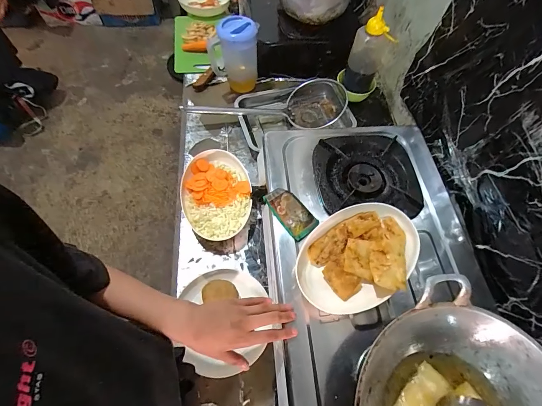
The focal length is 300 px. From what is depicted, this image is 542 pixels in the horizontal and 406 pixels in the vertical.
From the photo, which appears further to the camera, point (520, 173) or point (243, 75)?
point (243, 75)

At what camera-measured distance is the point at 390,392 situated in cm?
41.2

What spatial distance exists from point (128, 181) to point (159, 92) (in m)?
0.725

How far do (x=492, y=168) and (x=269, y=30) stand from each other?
3.335 ft

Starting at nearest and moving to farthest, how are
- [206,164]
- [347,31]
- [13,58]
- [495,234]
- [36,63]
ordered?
[495,234] → [206,164] → [347,31] → [13,58] → [36,63]

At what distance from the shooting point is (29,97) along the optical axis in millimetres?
1830

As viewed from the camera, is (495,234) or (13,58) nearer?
(495,234)

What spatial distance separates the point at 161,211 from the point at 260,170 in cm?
105.5

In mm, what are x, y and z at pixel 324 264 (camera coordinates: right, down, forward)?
(94, 109, 526)

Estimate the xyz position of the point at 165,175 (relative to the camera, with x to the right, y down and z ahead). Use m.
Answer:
(-0.634, -0.170, 1.810)

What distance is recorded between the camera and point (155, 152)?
1.815m

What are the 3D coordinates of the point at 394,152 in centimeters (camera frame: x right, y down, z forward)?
(27.6, -11.4, 65.3)

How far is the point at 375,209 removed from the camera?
551 millimetres

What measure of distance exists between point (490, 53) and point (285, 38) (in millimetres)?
553

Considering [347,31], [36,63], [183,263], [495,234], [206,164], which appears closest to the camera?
[495,234]

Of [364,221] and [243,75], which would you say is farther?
[243,75]

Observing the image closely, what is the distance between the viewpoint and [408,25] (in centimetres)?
75.2

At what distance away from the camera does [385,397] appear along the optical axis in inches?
16.09

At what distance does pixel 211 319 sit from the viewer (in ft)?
1.417

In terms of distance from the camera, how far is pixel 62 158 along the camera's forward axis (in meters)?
1.798

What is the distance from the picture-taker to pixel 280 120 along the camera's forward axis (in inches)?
34.15

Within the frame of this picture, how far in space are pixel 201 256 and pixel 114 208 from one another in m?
1.221

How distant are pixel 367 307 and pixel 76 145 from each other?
6.597 feet
